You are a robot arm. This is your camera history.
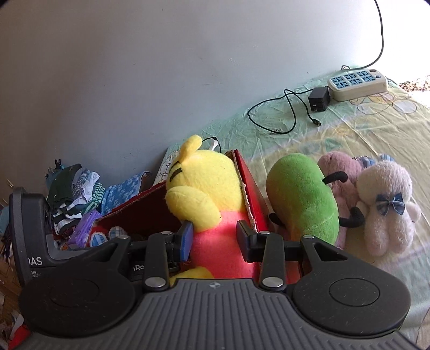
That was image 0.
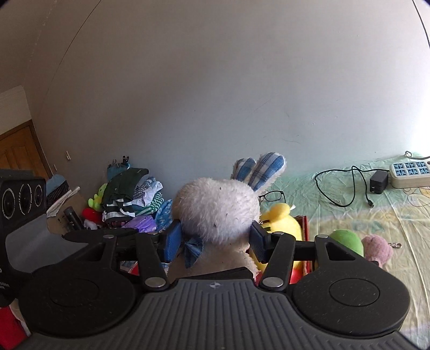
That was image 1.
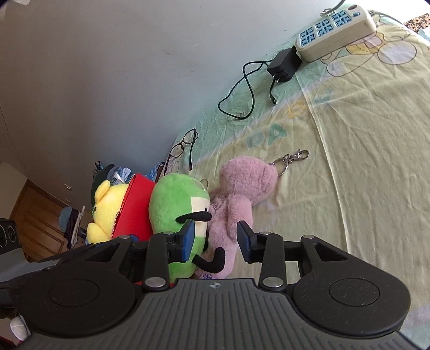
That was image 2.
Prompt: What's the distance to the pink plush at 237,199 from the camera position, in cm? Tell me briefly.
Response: 21.5 centimeters.

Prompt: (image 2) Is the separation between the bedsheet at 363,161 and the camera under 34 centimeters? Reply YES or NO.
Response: YES.

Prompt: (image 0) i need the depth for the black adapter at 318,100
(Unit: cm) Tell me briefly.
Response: 40.7 centimeters, roughly.

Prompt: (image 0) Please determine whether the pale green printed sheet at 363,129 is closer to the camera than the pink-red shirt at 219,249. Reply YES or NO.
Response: NO.

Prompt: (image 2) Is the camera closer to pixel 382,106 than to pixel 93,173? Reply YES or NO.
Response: YES.

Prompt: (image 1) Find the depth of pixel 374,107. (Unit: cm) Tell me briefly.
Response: Somewhere near 46.2 centimeters.

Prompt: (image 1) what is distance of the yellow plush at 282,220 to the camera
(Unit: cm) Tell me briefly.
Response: 23.5 centimeters.

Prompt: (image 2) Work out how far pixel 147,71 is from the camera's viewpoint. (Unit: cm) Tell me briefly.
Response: Somewhere near 56.8 centimeters.

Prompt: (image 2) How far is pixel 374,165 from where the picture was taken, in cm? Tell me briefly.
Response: Close to 14.0 centimeters.

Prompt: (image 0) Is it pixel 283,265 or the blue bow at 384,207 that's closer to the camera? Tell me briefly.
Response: Pixel 283,265.

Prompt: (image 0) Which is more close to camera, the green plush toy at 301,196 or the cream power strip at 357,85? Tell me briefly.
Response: Going with the green plush toy.

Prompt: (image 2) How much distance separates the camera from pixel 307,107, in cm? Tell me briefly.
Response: Depth: 25.3 centimeters.

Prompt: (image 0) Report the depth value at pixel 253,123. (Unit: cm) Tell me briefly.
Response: 54.0 centimeters.

